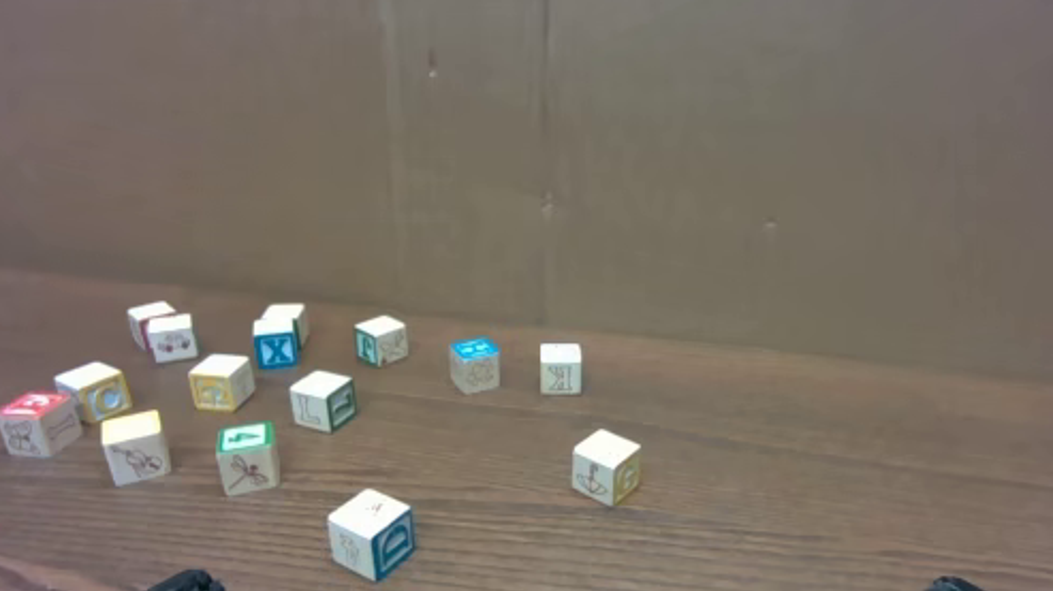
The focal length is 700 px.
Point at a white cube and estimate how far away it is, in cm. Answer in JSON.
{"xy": [133, 434], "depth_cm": 40.9}
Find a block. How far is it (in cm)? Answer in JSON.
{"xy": [370, 530], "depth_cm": 34.1}
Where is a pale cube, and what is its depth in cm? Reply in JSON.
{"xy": [39, 421], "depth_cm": 42.7}
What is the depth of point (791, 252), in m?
0.58
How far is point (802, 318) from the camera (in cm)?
60.5
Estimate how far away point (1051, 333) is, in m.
0.57
